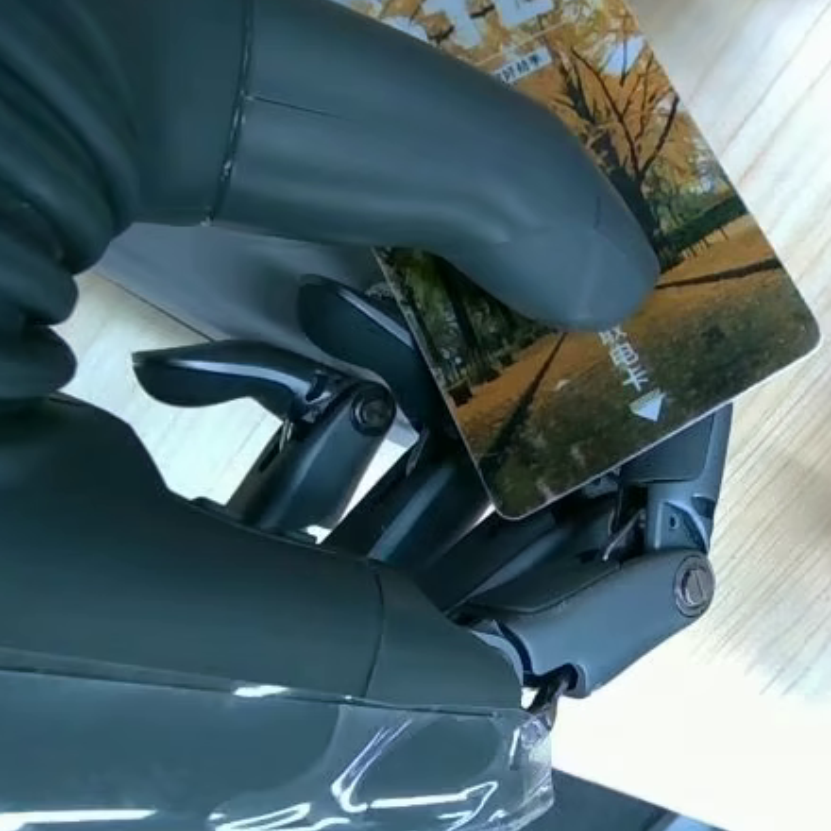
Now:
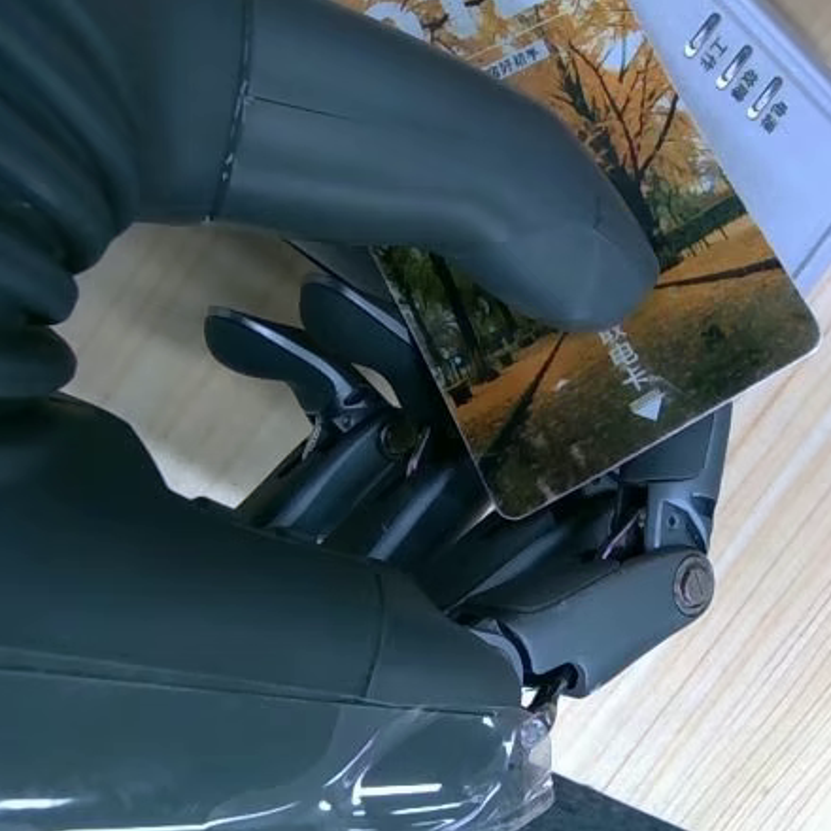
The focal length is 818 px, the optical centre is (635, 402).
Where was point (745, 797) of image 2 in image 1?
[585, 734]
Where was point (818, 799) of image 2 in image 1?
[658, 736]
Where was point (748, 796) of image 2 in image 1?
[589, 733]
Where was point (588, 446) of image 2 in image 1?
moved
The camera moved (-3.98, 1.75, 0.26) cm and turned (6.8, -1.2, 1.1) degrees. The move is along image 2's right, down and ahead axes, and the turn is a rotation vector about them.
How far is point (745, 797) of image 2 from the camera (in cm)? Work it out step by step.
Same point in image 1: (585, 734)
Lens distortion: small
Without the rotation = (585, 734) rotated by (-6.8, 1.2, -1.1) degrees = (607, 854)
Shift in x = 607 − 745 = -138 px
Pixels from centre = 607 − 635 = -28 px
Depth = (focal length × move right − pixels from centre × move ahead) ÷ shift = (818 × (-3.98) − (-28) × 0.26) ÷ (-138) = (-3255.64 − (-7.28)) ÷ (-138) = -3248.36 ÷ (-138) = 23.5 cm
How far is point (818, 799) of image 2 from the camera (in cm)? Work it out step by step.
Same point in image 1: (658, 736)
Lens distortion: small
Without the rotation = (658, 736) rotated by (-6.8, 1.2, -1.1) degrees = (685, 855)
Shift in x = 685 − 818 = -133 px
Pixels from centre = 685 − 635 = 50 px
Depth = (focal length × move right − pixels from centre × move ahead) ÷ shift = (818 × (-3.98) − 50 × 0.26) ÷ (-133) = (-3255.64 − 13) ÷ (-133) = -3268.64 ÷ (-133) = 24.6 cm
